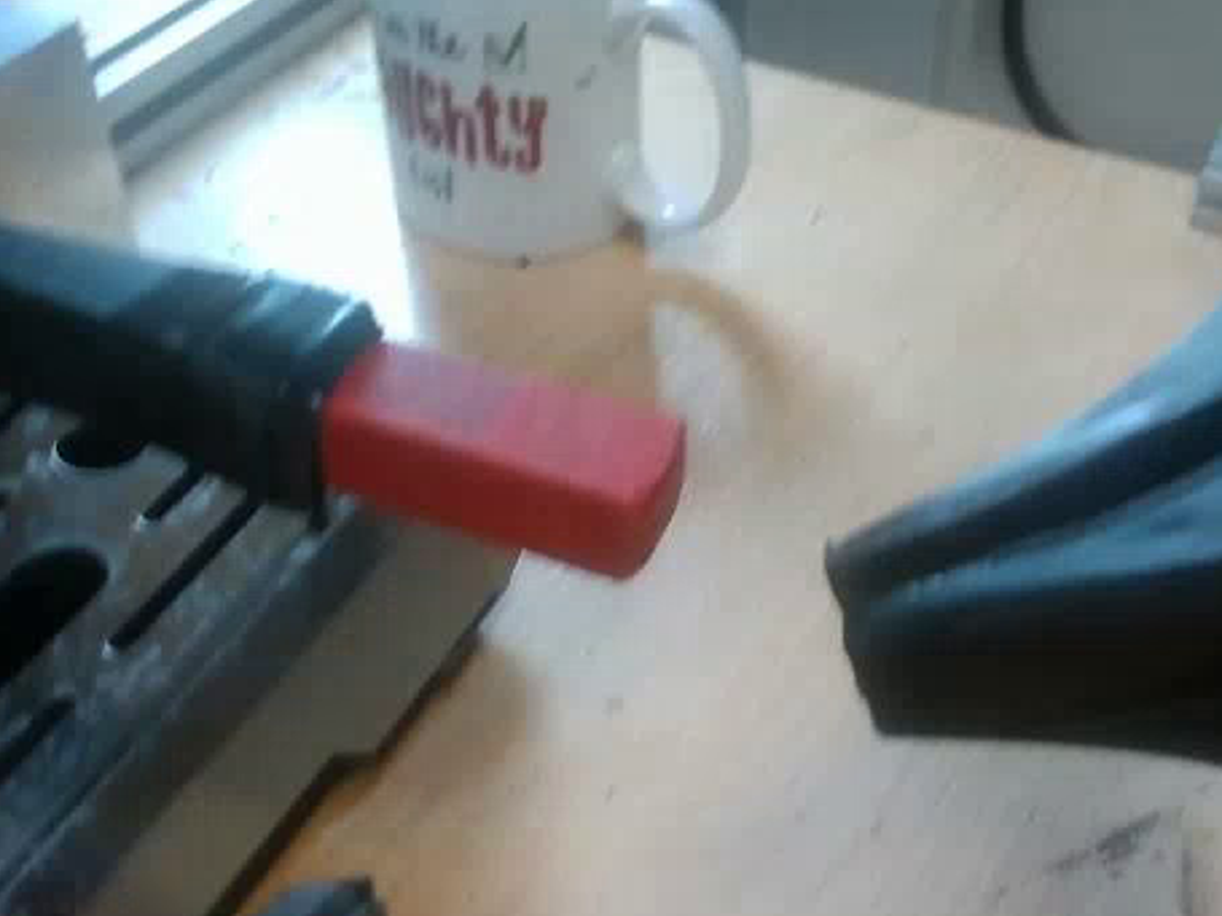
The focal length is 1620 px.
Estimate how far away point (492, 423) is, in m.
0.22
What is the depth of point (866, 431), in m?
0.47
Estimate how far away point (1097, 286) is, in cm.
53.1
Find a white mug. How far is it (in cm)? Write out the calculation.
Location: (530, 87)
Edges: (382, 94), (747, 94)
Span in the image = 747 - 382 = 365 px
Actual span ≈ 11.0 cm
Depth = focal length * actual span / span in the image = 1620 * 11.0 / 365 = 48.8 cm
